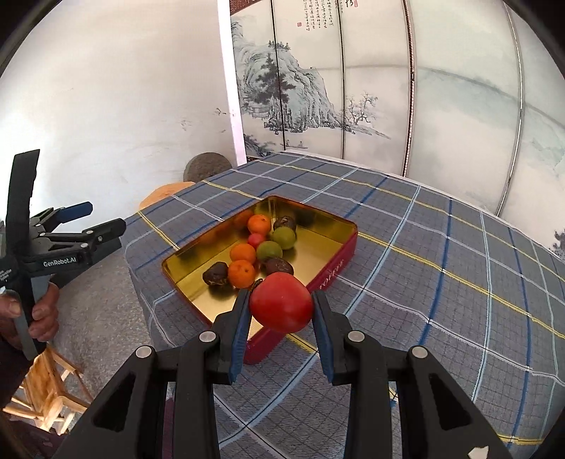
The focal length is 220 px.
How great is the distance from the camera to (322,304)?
0.10 meters

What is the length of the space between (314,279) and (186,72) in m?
1.82

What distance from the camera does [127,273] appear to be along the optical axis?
3.956 ft

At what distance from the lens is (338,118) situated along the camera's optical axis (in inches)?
44.15

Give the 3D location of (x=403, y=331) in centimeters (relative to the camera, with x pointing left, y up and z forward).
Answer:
(-14.3, -10.7, 21.0)

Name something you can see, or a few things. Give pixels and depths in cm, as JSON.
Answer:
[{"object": "red fruit", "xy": [280, 306], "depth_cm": 9.9}, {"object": "blue plaid cloth", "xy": [442, 282], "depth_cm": 25.5}]

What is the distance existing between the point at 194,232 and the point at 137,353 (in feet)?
1.20

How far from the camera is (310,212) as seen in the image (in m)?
0.35

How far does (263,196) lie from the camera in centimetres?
50.2

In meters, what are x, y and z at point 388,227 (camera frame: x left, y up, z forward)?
(-0.202, 0.023, 0.373)

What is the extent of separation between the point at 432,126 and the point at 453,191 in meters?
0.29

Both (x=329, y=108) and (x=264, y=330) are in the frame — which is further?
(x=329, y=108)

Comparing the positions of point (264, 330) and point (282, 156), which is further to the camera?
point (282, 156)

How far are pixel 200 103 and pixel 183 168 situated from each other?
571mm

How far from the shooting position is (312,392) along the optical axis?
6.71 inches

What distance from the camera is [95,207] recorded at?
114.0cm

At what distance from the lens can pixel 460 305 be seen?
21.8 centimetres

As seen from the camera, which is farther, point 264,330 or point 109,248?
point 109,248
